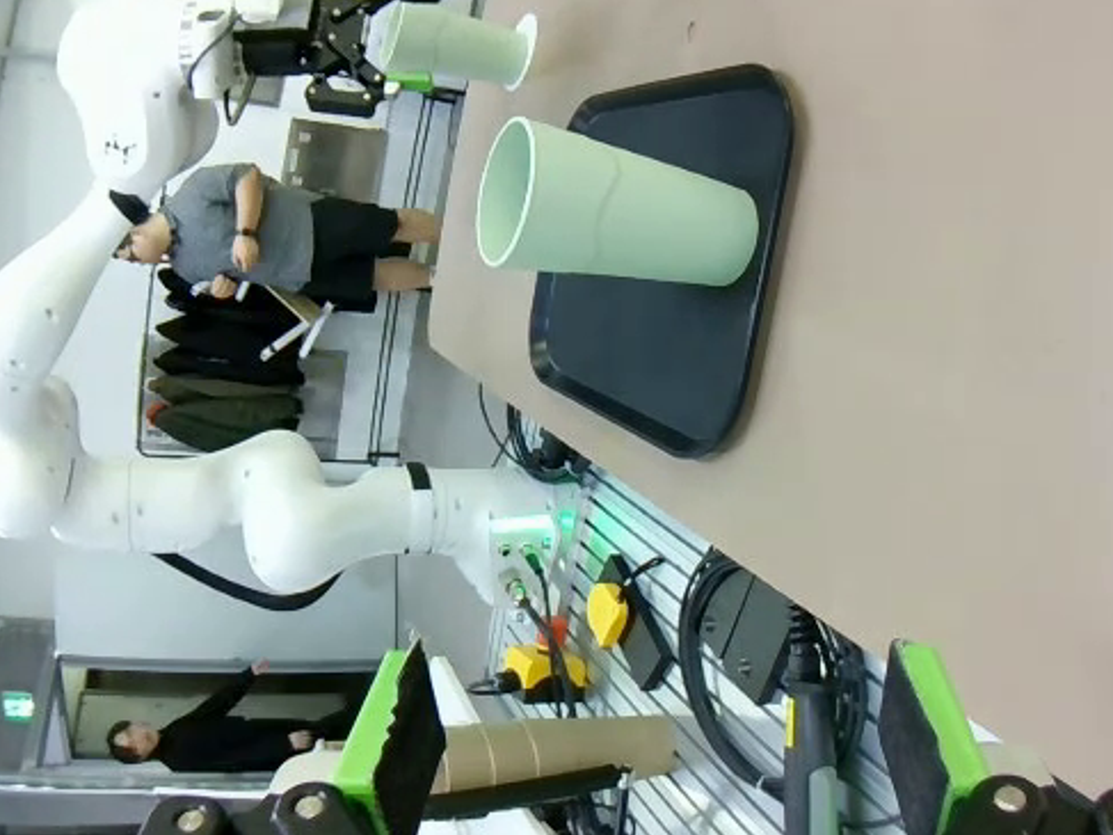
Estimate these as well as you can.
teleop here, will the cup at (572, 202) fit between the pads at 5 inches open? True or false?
True.
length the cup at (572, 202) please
~6.7 inches.
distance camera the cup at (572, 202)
~17.0 inches.
